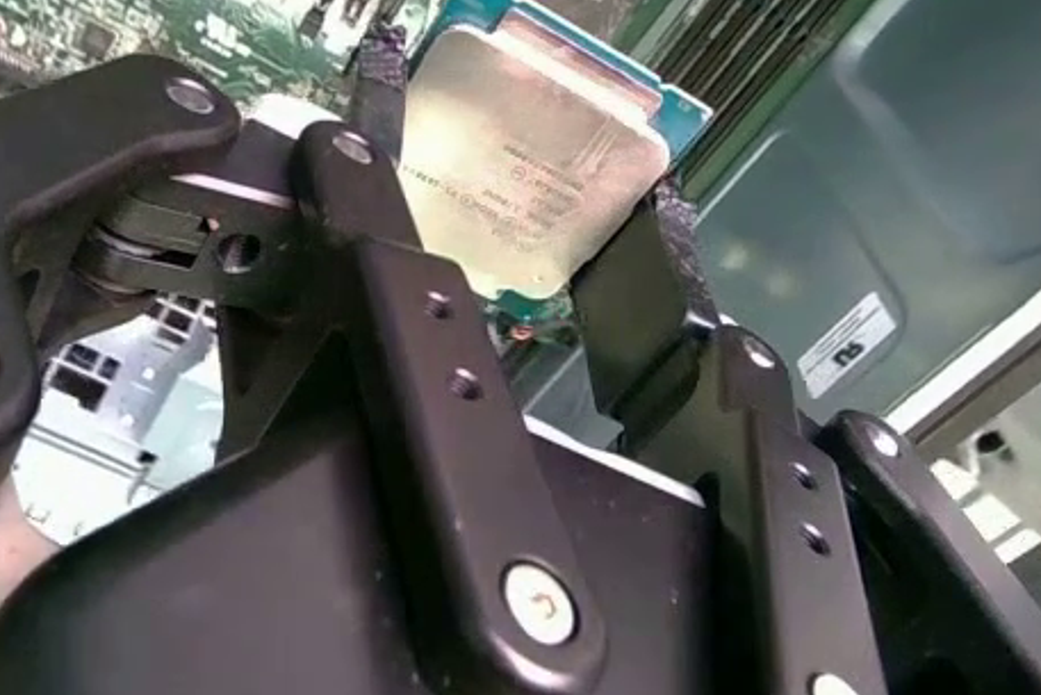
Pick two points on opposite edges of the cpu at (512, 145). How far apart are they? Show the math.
Physical span ≈ 4.2 cm
Endpoints: (411, 77), (622, 220)
Span in the image = √((622 − 411)² + (220 − 77)²) = 255 px
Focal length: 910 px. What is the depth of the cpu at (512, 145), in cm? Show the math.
Distance = focal length × physical span / span in the image = 910 × 4.2 / 255 = 15.0 cm
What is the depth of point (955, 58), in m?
0.26
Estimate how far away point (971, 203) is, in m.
0.23
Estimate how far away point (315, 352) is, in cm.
8.9
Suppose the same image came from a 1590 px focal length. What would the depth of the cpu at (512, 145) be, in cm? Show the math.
Distance = focal length × physical span / span in the image = 1590 × 4.2 / 255 = 26.2 cm
